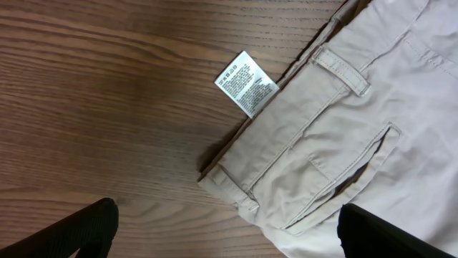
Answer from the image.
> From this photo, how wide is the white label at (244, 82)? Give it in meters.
Maybe 0.047 meters.
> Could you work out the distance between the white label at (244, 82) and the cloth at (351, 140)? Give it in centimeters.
Straight line: 11.9 centimeters.
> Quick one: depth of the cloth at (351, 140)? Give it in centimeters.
It's about 22.5 centimeters away.
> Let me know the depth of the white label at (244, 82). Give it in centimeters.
It's roughly 20.2 centimeters from the lens.
